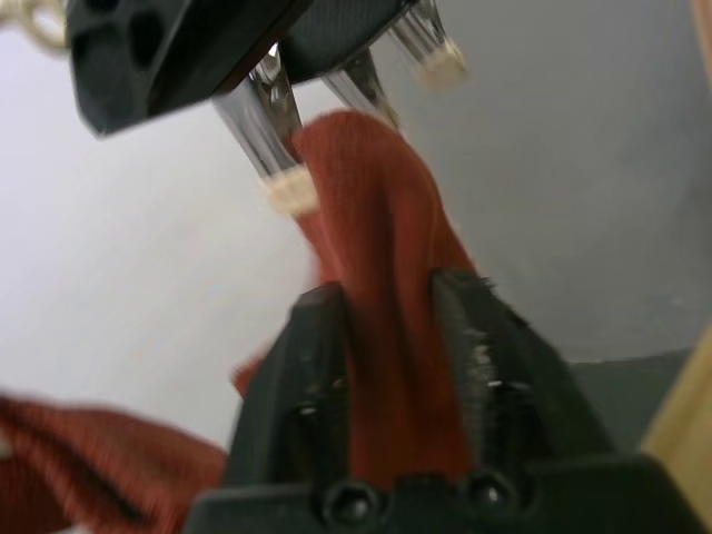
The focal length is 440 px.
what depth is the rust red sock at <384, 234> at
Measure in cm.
9.7 centimetres
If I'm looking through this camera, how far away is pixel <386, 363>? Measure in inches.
4.0 inches
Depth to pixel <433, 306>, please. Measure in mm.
100 millimetres
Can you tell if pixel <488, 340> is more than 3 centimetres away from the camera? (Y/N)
Y
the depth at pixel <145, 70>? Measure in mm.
71 millimetres
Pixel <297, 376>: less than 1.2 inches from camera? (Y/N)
N
